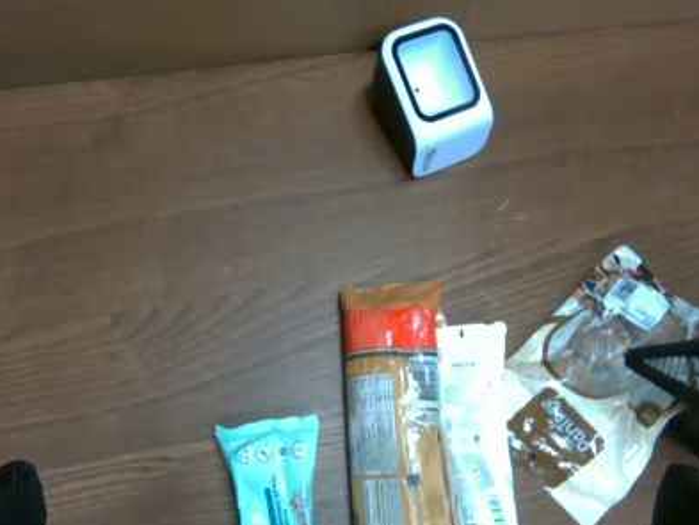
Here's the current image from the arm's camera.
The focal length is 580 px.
Question: How far across, left or right, is the brown snack pouch at (399, 484) from the jaws? Measure in cm. Format: JSON Use signs: + is right.
Answer: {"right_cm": 4.6}

Question: Estimate how much forward motion is left before the fingertips come level with the brown snack pouch at (399, 484). Measure in cm. Format: JSON
Answer: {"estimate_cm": 27.0}

